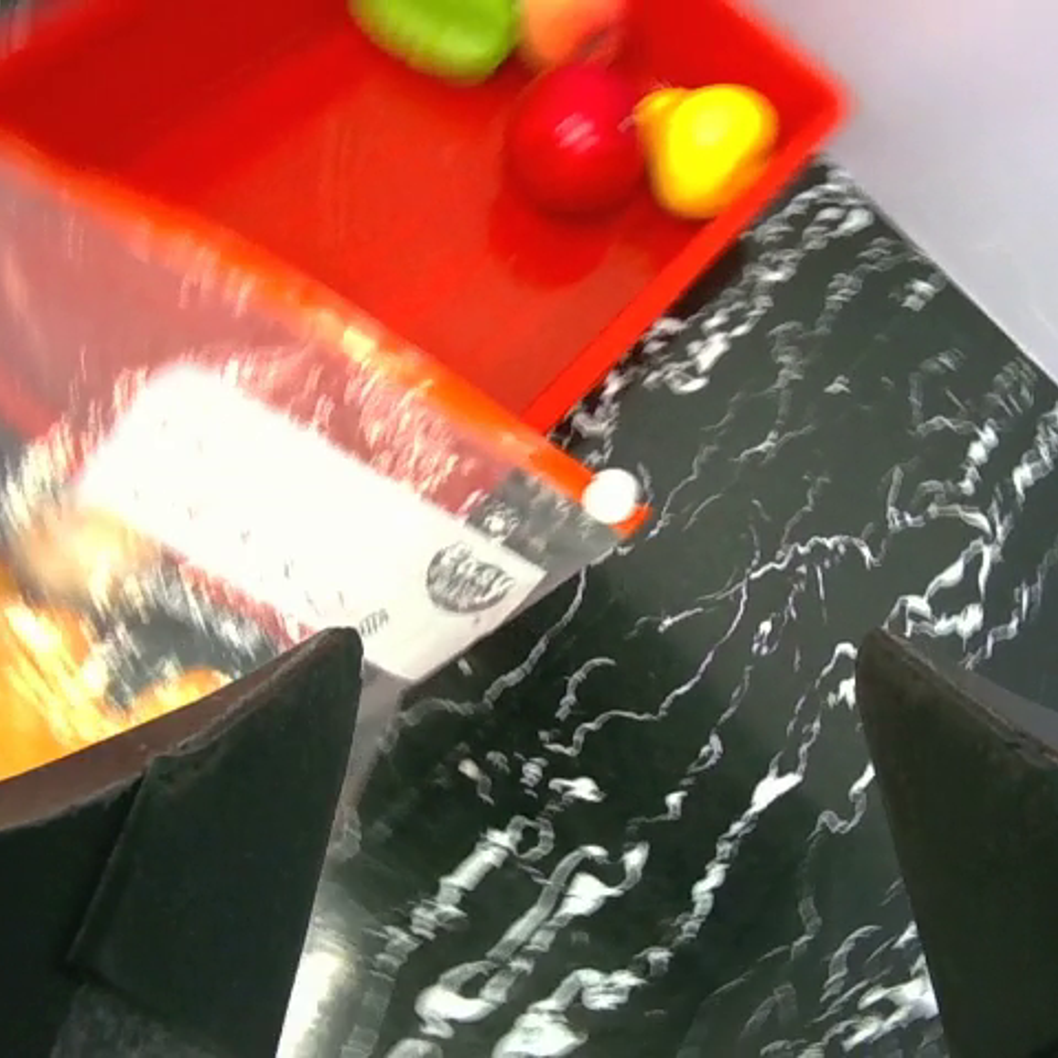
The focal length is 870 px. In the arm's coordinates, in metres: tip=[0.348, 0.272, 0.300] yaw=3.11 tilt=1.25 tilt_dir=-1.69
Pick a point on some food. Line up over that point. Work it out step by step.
Food: at (571, 142)
Spot straight below the gripper: (467, 788)
Error right in the image ≈ 0.029 m
Error up in the image ≈ 0.319 m
Image right, in the arm's axes = (cos(yaw), sin(yaw)) = (cos(3.11), sin(3.11)) = (-1.000, 0.032)
Image up, in the arm's axes = (-sin(yaw), cos(yaw)) = (-0.032, -1.000)
Move = error right · image right + error up · image up = 0.029 · (-1.000, 0.032) + 0.319 · (-0.032, -1.000) = (-0.039, -0.318) m
New position = tip + move = (0.348, 0.272) + (-0.039, -0.318) = (0.309, -0.046) m
Length of the move = √((-0.039)² + (-0.318)²) = 0.320 m
Lined up already (within 0.02 m)? 0.320 ≥ 0.02, so no
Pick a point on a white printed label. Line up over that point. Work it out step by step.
White printed label: at (203, 468)
Spot straight below the gripper: (467, 788)
Error right in the image ≈ -0.100 m
Error up in the image ≈ 0.081 m
Image right, in the arm's axes = (cos(yaw), sin(yaw)) = (cos(3.11), sin(3.11)) = (-1.000, 0.032)
Image up, in the arm's axes = (-sin(yaw), cos(yaw)) = (-0.032, -1.000)
Move = error right · image right + error up · image up = -0.100 · (-1.000, 0.032) + 0.081 · (-0.032, -1.000) = (0.097, -0.084) m
New position = tip + move = (0.348, 0.272) + (0.097, -0.084) = (0.445, 0.188) m
Length of the move = √(0.097² + (-0.084)²) = 0.128 m
Lined up already (within 0.02 m)? 0.128 ≥ 0.02, so no
